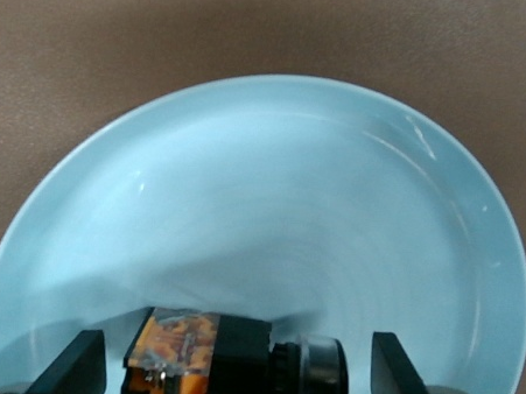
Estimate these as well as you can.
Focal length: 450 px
> To line the tool tip up with the light blue plate located at (274, 181), do you move up or down in the image? Use a full sentence.
As shown by the wrist cam, the gripper reaches the light blue plate located at (274, 181) in aim by moving up.
> Operator check: the light blue plate located at (274, 181) left or right of TCP? Use a full sentence.
The side of the gripper that the light blue plate located at (274, 181) is on is the right.
> Compute the distance between the fingertips and the orange switch located at (226, 379). Measure in millimeters. Use a full sentence.
The orange switch located at (226, 379) sits 34 millimeters from the gripper's fingertips.
